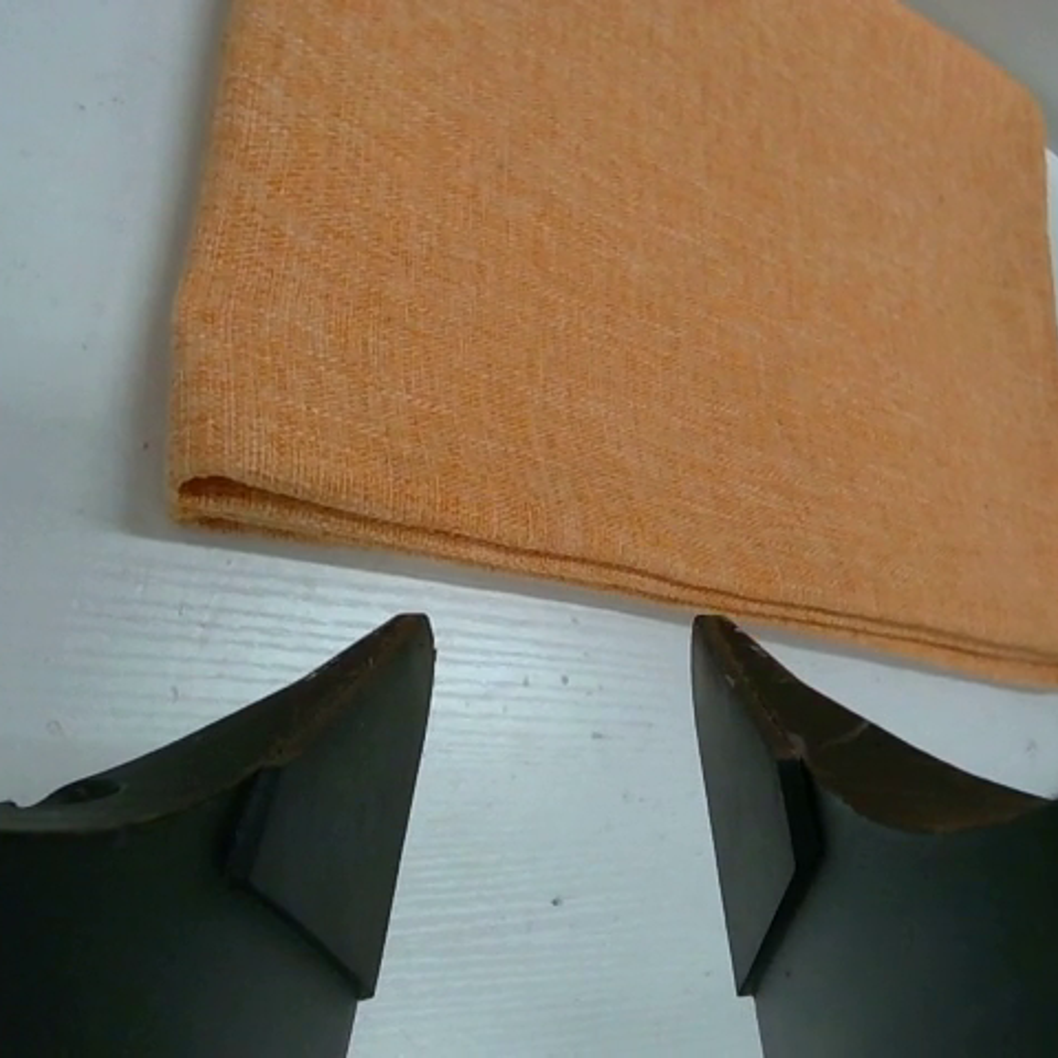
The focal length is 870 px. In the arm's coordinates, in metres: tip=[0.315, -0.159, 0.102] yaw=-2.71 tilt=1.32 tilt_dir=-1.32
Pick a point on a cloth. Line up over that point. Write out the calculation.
Cloth: at (653, 298)
Going straight down, the gripper lands at: (377, 716)
Error right in the picture ≈ 0.085 m
Error up in the picture ≈ 0.158 m
Picture right, in the arm's axes = (cos(yaw), sin(yaw)) = (cos(-2.71), sin(-2.71)) = (-0.908, -0.418)
Picture up, in the arm's axes = (-sin(yaw), cos(yaw)) = (0.418, -0.908)
Move = error right * picture right + error up * picture up = 0.085 * (-0.908, -0.418) + 0.158 * (0.418, -0.908) = (-0.011, -0.179) m
New position = tip + move = (0.315, -0.159) + (-0.011, -0.179) = (0.304, -0.338) m
Distance to move = sqrt((-0.011)^2 + (-0.179)^2) = 0.179 m
Lined up already (within 0.02 m)? 0.179 >= 0.02, so no
